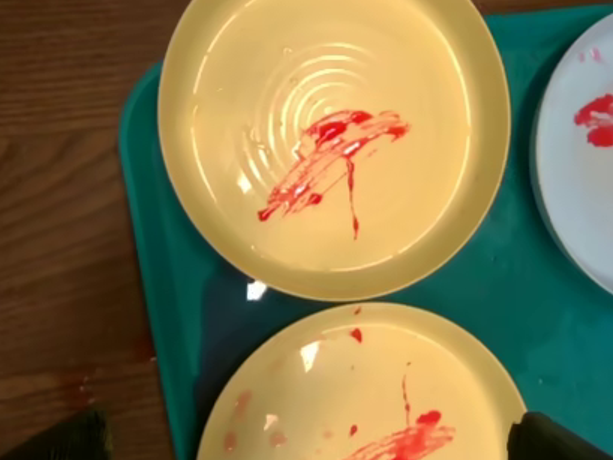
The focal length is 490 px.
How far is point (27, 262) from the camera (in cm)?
25.4
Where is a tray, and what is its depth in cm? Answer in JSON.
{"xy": [610, 367], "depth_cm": 30.7}
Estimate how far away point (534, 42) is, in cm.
29.5
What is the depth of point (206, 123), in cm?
24.9
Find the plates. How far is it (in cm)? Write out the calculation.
Location: (252, 81)
Edges: (161, 146), (508, 146)
Size in pixels = 508 − 161 = 347 px
Actual size ≈ 18.4 cm
Distance = focal length × actual size / size in pixels = 490 × 18.4 / 347 = 26.0 cm
